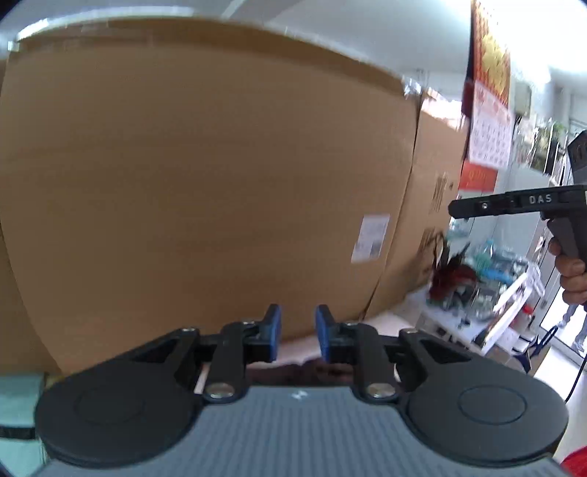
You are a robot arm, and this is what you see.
(1) Please report the distance between the lens and the wall calendar located at (490, 136). I need it in mm. A rough figure will do.
Solution: around 707 mm
(2) What does the white label located at (371, 239) measure lengthwise in mm? A rough figure will do.
Solution: around 97 mm
(3) checking depth order, the dark strip located at (297, 371) or the pale tabletop located at (389, 317) nearer the camera?
Solution: the dark strip
